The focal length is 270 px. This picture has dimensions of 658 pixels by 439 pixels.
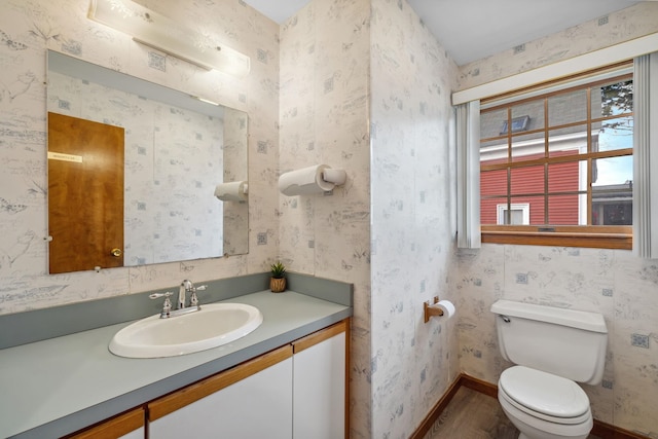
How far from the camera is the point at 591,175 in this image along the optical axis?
5.63 ft

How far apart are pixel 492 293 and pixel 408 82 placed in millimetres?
1548

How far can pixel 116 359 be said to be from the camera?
2.69 feet

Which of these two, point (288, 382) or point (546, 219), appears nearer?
point (288, 382)

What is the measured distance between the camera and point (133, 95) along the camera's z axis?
1.18 metres

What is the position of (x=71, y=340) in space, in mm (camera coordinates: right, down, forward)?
(-882, 415, 941)

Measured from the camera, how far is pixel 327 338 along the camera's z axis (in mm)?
1205

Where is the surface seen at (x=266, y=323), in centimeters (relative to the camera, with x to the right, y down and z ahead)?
(-25, 42, 110)

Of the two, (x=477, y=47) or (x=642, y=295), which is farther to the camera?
(x=477, y=47)

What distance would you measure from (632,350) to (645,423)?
0.39 meters

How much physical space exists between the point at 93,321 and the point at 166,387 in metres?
0.56

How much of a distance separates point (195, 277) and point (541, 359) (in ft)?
6.55

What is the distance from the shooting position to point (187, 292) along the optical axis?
1.29 metres

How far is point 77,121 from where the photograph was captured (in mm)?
1052

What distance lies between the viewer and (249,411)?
92 centimetres

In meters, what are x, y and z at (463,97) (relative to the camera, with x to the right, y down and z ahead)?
(0.96, -0.88, 1.97)

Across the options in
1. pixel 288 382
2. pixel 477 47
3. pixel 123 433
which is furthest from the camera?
pixel 477 47

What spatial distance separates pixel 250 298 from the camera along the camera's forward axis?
4.76ft

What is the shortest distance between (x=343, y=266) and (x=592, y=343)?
142 centimetres

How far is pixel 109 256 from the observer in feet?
3.65

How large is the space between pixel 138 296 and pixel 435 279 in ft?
5.37

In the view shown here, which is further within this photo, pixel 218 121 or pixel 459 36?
pixel 459 36

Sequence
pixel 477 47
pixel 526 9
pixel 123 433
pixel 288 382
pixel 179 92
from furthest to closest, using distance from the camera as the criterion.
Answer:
pixel 477 47
pixel 526 9
pixel 179 92
pixel 288 382
pixel 123 433
